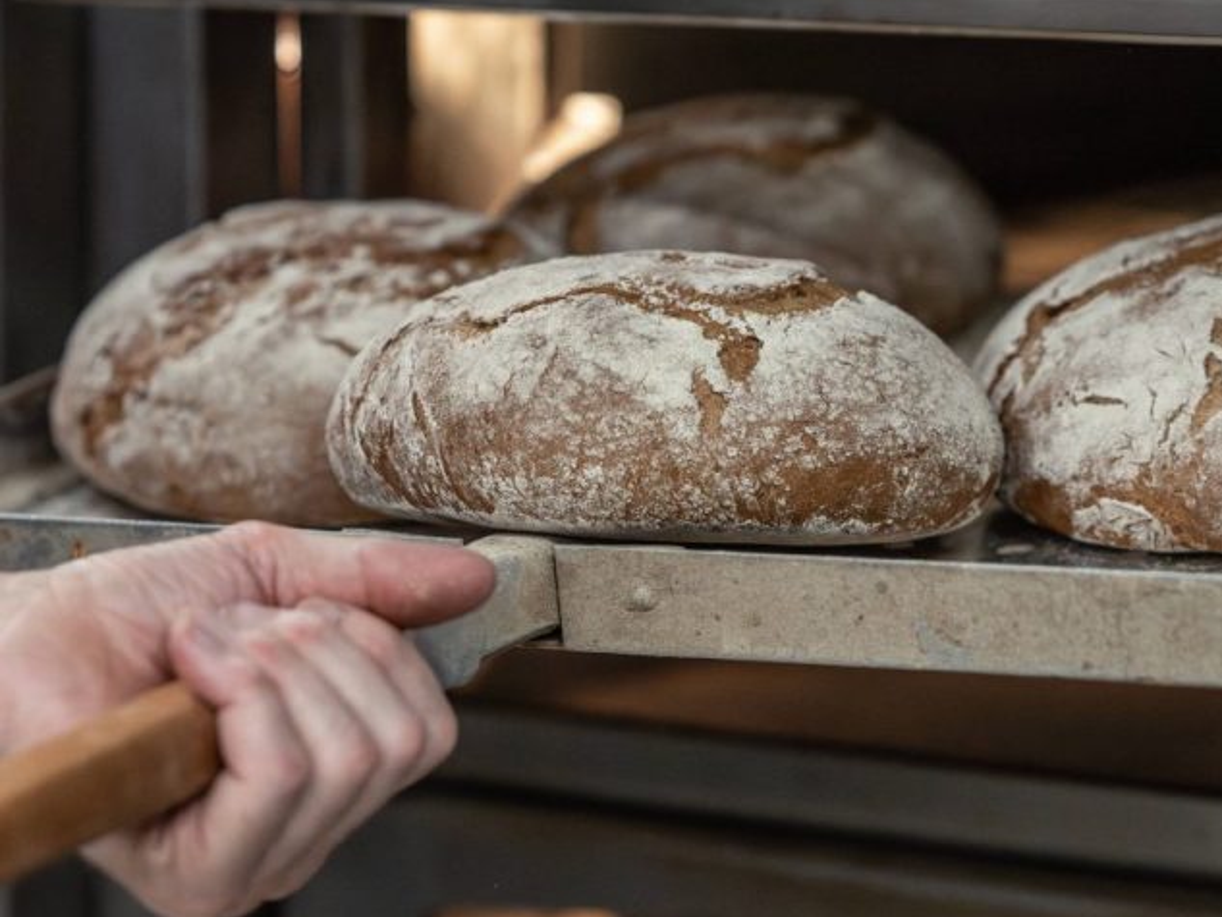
physical length of the round bread loaf at x=665, y=408 (m): 0.240
lens-to-round bread loaf at x=665, y=408 distance (m): 1.077
